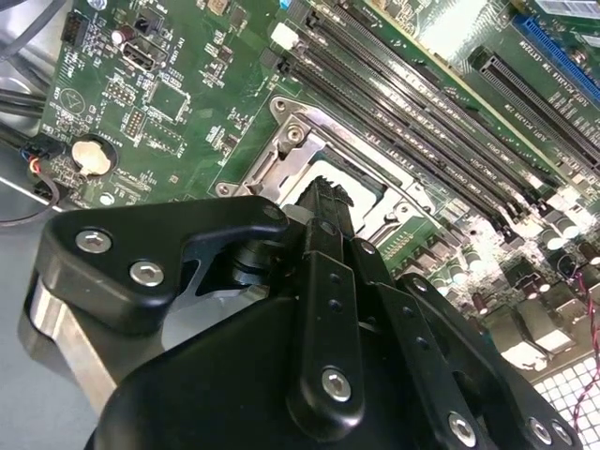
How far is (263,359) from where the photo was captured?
0.227 feet

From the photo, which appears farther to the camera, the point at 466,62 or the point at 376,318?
the point at 466,62

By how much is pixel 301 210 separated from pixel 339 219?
0.61 inches

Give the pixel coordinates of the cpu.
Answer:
(352, 192)

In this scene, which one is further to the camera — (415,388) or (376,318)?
(376,318)

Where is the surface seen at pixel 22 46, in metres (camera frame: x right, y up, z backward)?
(-0.134, 0.086, -0.180)

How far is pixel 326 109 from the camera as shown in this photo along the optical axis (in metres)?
0.172

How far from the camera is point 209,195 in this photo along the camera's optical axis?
0.674ft

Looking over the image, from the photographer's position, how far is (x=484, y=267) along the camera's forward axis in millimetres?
218

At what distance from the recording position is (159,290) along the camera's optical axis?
2.70 inches

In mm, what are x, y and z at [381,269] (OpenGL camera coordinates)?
(26, -15, -117)

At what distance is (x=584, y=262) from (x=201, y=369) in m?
0.230

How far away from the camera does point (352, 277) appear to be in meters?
0.096

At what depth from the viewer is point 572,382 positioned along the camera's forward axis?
203 millimetres

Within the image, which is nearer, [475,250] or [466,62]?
[466,62]

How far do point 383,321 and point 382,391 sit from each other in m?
0.019

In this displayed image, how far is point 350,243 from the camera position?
5.09 inches

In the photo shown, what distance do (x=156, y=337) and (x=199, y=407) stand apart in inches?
0.82
